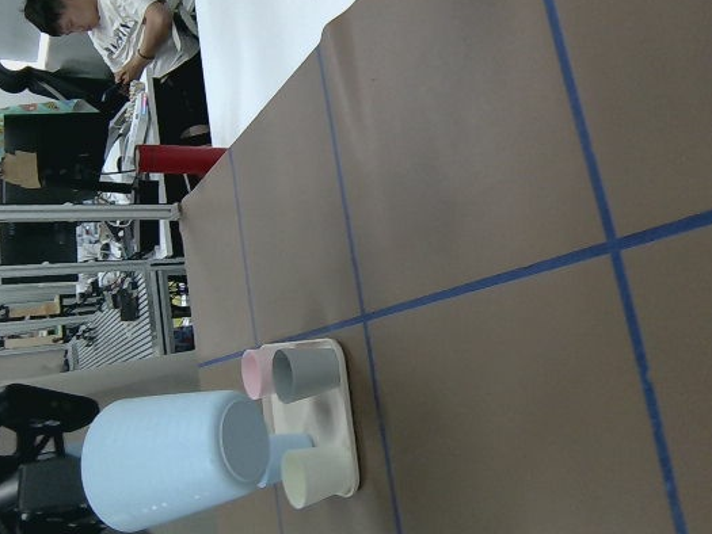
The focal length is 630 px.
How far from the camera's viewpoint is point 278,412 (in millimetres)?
1091

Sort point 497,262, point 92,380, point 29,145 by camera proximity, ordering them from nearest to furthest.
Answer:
point 497,262 < point 92,380 < point 29,145

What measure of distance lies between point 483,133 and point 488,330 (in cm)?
19.5

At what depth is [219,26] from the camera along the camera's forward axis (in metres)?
1.546

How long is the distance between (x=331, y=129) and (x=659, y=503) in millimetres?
608

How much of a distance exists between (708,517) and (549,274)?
21.6cm

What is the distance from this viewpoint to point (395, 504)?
79.2 centimetres

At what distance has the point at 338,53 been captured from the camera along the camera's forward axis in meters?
0.846

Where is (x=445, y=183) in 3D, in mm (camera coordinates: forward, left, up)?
(668, -96, 89)

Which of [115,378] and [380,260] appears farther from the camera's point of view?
[115,378]

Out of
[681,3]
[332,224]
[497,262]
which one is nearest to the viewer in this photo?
[681,3]

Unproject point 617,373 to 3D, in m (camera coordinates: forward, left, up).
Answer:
(0.497, -0.208, -0.084)

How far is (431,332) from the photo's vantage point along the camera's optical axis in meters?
0.706

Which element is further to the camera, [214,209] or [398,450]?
[214,209]

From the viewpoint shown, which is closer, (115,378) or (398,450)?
(398,450)

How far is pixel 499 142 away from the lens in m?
0.593

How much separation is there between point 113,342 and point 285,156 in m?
1.917

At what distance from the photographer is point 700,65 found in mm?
423

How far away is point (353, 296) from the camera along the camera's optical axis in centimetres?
85.1

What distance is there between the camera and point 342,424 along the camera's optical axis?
883 mm

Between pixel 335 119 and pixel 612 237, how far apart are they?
472 mm

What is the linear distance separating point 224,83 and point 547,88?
1.151 meters

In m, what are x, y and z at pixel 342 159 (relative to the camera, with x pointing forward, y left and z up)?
(0.854, 0.018, 0.148)
